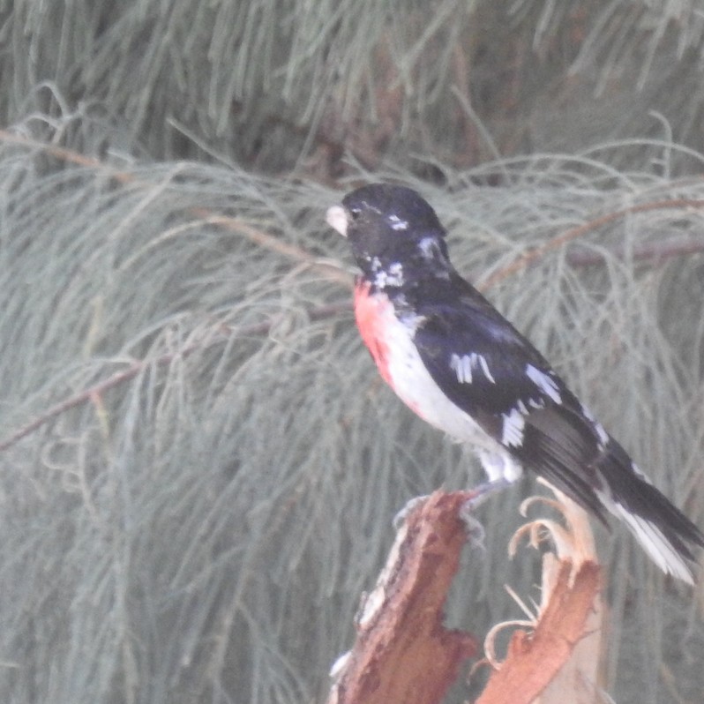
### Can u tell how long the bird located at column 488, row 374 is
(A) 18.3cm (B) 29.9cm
(A)

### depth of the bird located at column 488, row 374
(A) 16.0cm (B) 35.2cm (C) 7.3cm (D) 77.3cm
(D)

